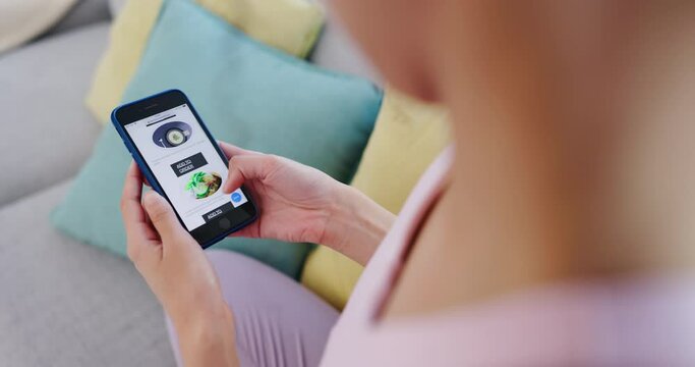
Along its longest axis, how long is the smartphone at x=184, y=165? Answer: Around 13.0 cm long.
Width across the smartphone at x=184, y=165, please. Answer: Maybe 6.4 cm.
